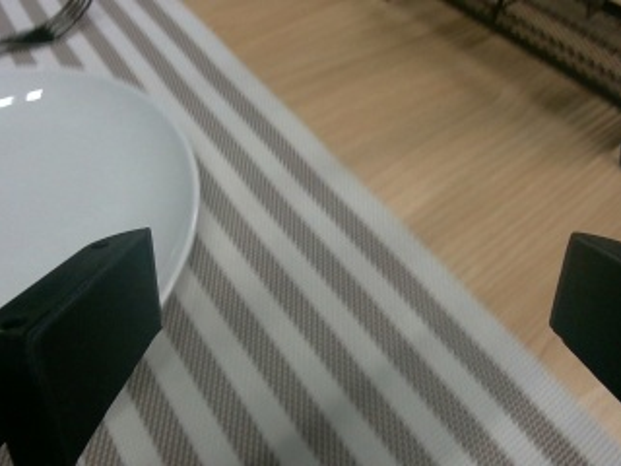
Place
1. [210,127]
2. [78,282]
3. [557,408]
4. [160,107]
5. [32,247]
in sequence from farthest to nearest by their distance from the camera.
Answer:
[210,127]
[160,107]
[32,247]
[557,408]
[78,282]

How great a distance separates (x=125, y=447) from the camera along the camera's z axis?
15.3cm

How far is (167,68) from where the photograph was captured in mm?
264

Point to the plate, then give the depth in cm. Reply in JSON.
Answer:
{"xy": [24, 175], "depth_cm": 21.5}

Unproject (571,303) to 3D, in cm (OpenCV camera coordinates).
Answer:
(5.2, 1.4, 8.2)

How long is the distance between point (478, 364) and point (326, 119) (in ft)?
0.496

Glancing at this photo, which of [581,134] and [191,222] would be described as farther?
[581,134]

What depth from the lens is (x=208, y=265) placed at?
192 mm

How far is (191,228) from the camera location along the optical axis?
0.590ft

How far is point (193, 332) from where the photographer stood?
17.6 centimetres

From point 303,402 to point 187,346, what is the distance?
0.172 ft

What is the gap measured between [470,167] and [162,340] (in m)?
0.174

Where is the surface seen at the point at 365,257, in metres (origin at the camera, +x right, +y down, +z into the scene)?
(0.026, 0.011, 0.195)

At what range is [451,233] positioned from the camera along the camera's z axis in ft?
0.664

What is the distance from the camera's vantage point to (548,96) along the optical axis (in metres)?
0.255

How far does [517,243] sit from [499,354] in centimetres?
5.7

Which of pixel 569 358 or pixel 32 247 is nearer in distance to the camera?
pixel 569 358

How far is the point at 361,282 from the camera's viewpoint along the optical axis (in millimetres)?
188
